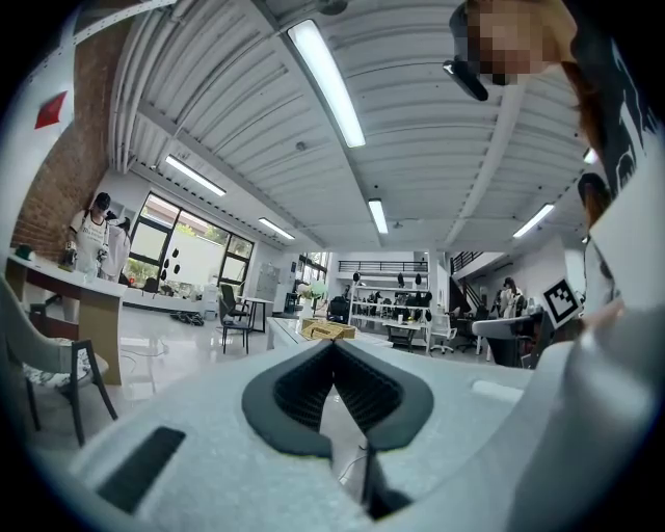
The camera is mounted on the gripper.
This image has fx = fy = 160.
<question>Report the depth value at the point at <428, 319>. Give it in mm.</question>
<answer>around 3189 mm</answer>
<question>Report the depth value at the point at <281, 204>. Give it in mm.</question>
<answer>around 3358 mm</answer>
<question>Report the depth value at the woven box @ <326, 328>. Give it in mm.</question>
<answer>around 730 mm</answer>
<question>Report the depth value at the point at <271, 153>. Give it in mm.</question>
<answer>around 1992 mm</answer>
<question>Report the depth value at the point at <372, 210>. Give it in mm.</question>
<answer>around 2544 mm</answer>
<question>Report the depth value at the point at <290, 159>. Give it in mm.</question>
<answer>around 2110 mm</answer>
